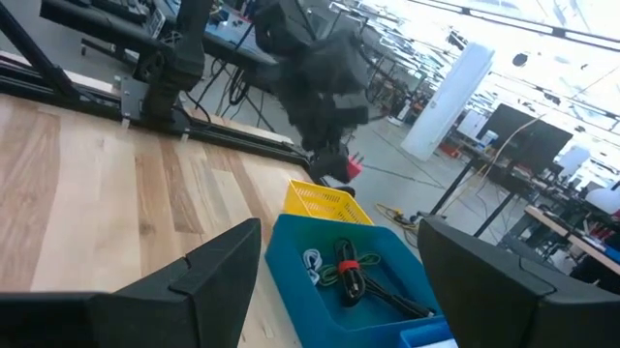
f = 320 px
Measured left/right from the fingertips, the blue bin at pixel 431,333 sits 14.0cm right.
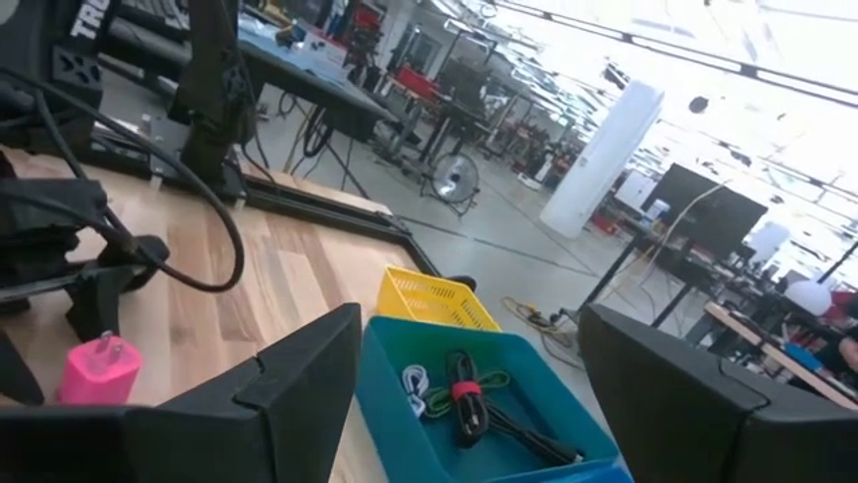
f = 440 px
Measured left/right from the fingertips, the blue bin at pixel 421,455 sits 1.8cm left.
